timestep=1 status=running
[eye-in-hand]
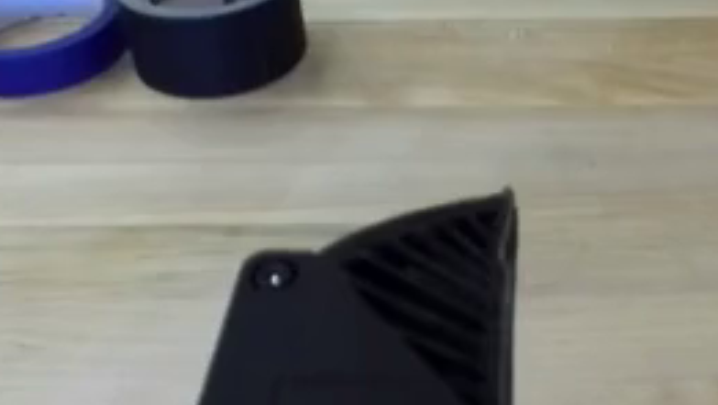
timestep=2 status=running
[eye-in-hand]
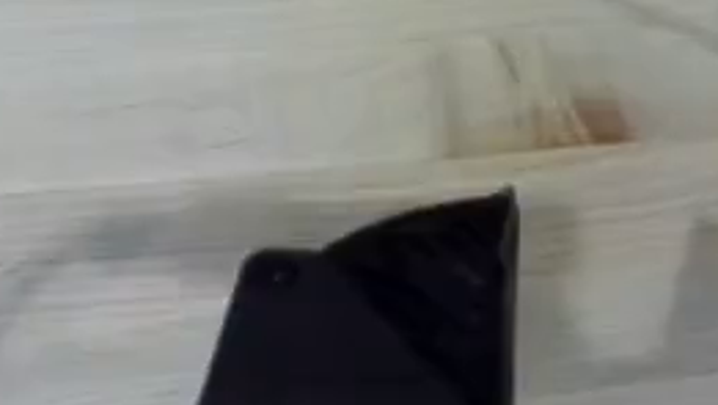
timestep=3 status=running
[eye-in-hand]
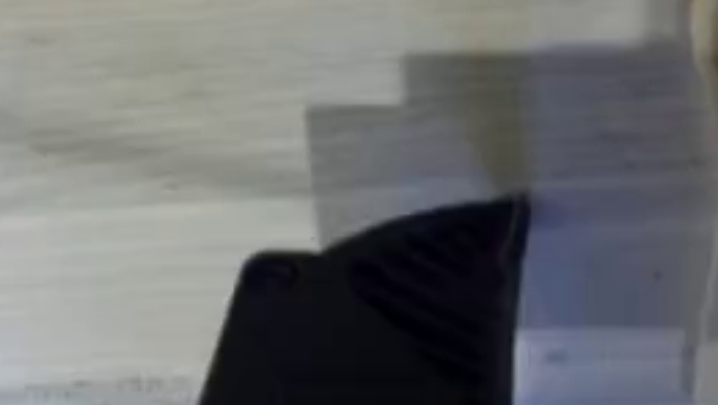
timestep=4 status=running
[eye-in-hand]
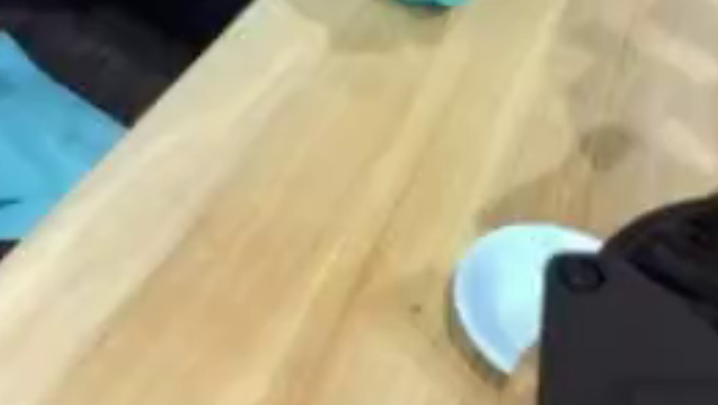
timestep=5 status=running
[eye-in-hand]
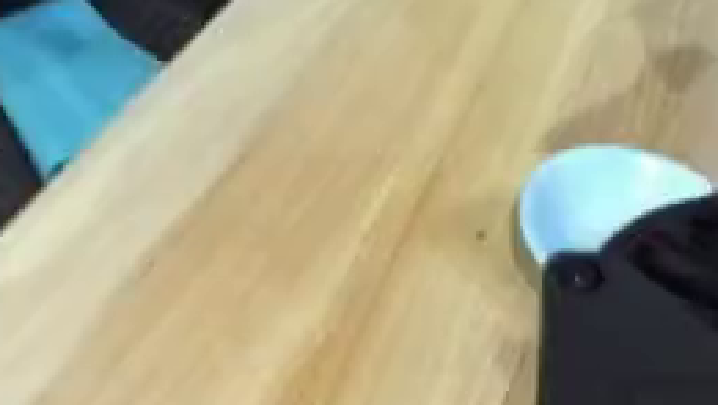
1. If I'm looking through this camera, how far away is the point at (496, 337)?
28.7 cm.
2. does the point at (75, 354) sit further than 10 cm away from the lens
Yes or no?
Yes.
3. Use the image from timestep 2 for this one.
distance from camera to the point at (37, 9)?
37.8 cm.
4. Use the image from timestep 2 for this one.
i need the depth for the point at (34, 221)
37.1 cm.
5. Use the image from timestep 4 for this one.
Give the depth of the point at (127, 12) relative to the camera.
194.9 cm.
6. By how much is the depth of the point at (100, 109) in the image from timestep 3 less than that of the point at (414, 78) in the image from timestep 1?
34.1 cm.
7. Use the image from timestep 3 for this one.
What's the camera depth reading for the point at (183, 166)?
20.7 cm.
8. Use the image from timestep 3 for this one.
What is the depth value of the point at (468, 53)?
18.7 cm.
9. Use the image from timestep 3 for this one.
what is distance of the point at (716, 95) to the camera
18.4 cm.
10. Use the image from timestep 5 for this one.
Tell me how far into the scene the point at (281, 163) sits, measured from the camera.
32.8 cm.
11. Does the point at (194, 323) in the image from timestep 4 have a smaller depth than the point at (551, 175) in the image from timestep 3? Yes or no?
No.
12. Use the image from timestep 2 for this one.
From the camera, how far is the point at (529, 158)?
37.8 cm.
